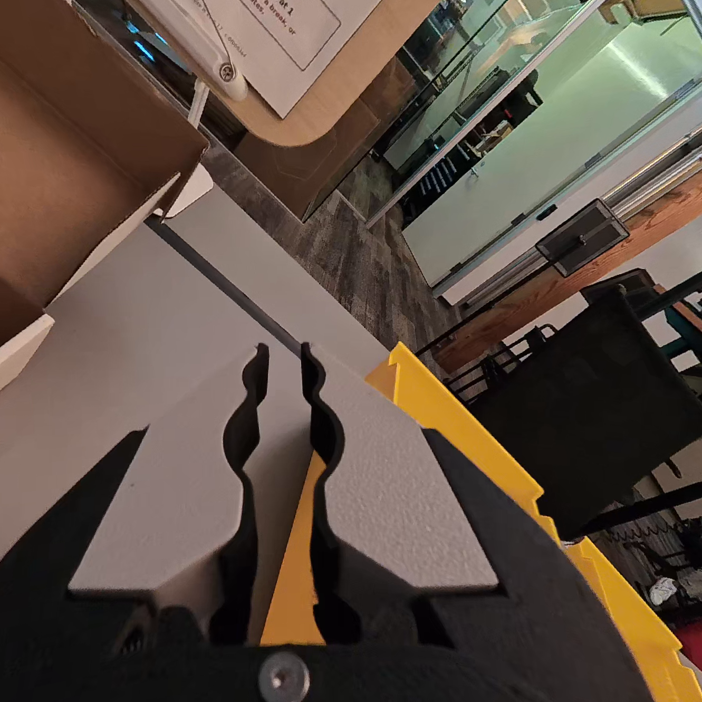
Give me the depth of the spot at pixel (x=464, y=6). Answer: About 174.9 inches.
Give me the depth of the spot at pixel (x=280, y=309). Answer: About 18.2 inches.
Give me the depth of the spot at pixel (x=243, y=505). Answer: About 2.9 inches.
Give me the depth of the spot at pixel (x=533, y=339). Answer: About 94.5 inches.
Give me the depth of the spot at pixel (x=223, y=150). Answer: About 100.4 inches.
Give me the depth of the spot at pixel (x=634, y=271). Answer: About 101.4 inches.
